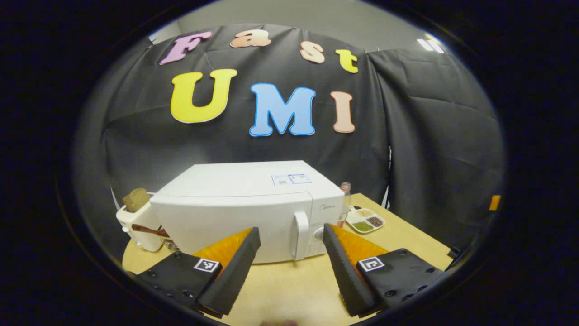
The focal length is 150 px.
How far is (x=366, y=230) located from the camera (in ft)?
1.54

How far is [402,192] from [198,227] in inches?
46.25

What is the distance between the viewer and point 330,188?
0.33m

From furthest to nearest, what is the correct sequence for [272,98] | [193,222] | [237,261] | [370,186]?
1. [370,186]
2. [272,98]
3. [193,222]
4. [237,261]

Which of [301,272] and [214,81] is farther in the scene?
[214,81]

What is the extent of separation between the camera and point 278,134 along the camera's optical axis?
76.9 centimetres

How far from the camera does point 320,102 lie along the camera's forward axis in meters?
0.81

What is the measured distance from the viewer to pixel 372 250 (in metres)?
0.08

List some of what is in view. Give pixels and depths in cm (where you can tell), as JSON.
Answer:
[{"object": "white microwave", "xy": [235, 213], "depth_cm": 25.8}, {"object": "white container", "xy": [135, 218]}]

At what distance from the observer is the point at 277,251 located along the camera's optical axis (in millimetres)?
323

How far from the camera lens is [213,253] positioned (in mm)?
81

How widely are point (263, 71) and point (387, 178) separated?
1.26m

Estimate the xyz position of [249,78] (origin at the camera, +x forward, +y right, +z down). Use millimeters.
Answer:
(625, -218, -536)

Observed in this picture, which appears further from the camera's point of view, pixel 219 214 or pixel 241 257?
pixel 219 214

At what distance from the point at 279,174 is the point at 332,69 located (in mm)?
958

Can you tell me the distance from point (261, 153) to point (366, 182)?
2.792 feet

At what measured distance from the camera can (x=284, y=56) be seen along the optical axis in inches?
25.77

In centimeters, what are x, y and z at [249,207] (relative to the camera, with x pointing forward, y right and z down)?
(26.4, -8.0, 9.2)
